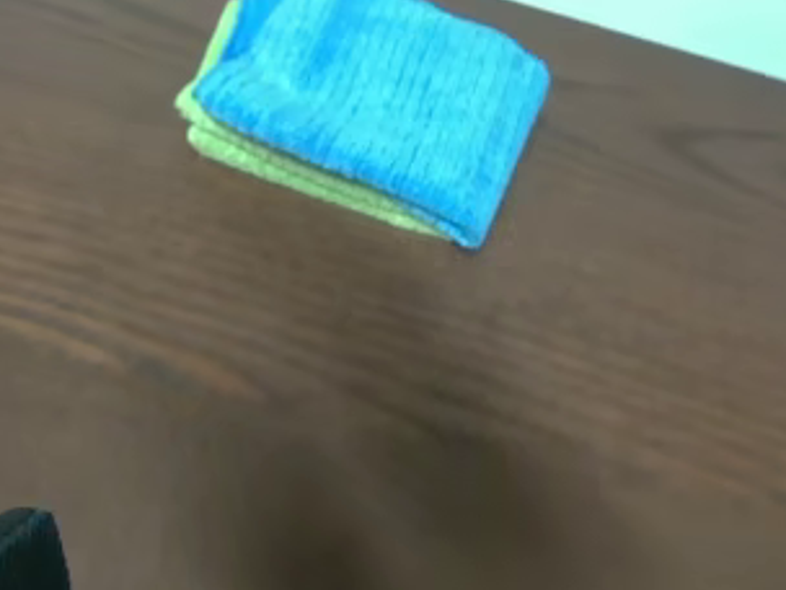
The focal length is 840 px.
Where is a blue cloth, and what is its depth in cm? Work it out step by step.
Position in the image: (368, 84)
Opposite edges: (240, 18), (518, 157)
Span in pixels = √((518 − 240)² + (157 − 18)²) = 311 px
Physical span ≈ 16.3 cm
Depth = focal length × physical span ÷ span in pixels = 840 × 16.3 ÷ 311 = 44.0 cm
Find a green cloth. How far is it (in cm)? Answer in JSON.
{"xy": [231, 148], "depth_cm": 42.7}
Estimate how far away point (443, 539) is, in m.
0.35
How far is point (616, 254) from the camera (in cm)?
47.0
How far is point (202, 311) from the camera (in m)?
0.38
